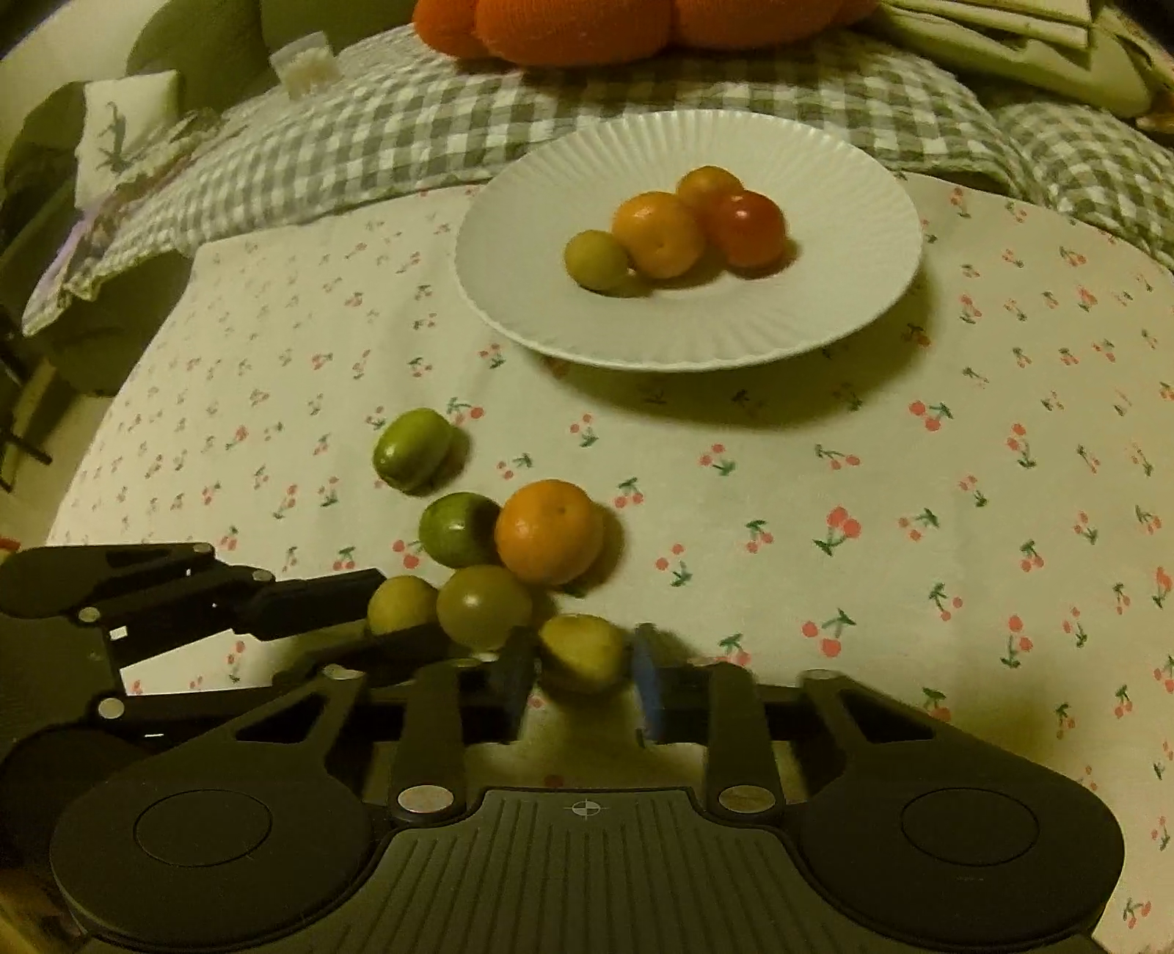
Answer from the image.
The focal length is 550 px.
Suppose the orange fruit at <548, 534> is pushed on its right side, camera view. Does it slide toward the red tomato at <743, 223>? Answer: no
In the horizontal range covered by the orange fruit at <548, 534> and the red tomato at <743, 223>, is the orange fruit at <548, 534> at the left or right end? Answer: left
